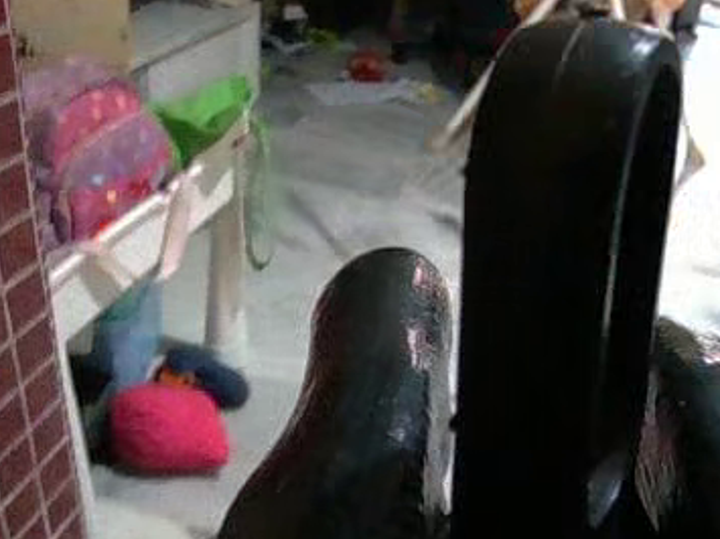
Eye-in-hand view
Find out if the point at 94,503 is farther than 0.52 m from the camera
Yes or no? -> Yes.
